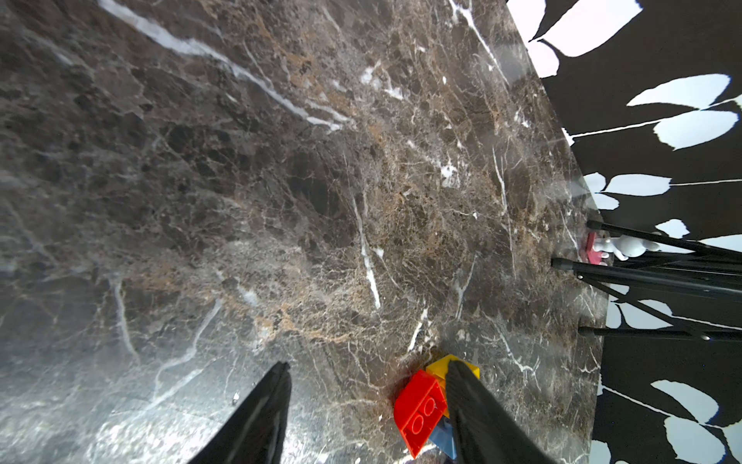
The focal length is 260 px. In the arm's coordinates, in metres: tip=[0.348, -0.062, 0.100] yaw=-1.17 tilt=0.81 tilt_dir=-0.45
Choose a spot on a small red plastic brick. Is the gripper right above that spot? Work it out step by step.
Small red plastic brick: at (421, 405)
Where the gripper would land: (280, 315)
Gap right in the picture ≈ 0.108 m
Gap up in the picture ≈ -0.083 m
Picture right, in the arm's axes = (cos(yaw), sin(yaw)) = (cos(-1.17), sin(-1.17)) = (0.390, -0.921)
Picture up, in the arm's axes = (-sin(yaw), cos(yaw)) = (0.921, 0.390)
Move = gap right * picture right + gap up * picture up = 0.108 * (0.390, -0.921) + (-0.083) * (0.921, 0.390) = (-0.034, -0.132) m
Target = tip + move = (0.348, -0.062) + (-0.034, -0.132) = (0.314, -0.194) m
Distance to move = sqrt((-0.034)^2 + (-0.132)^2) = 0.136 m
Lined up (within 0.02 m)? 0.136 >= 0.02, so no
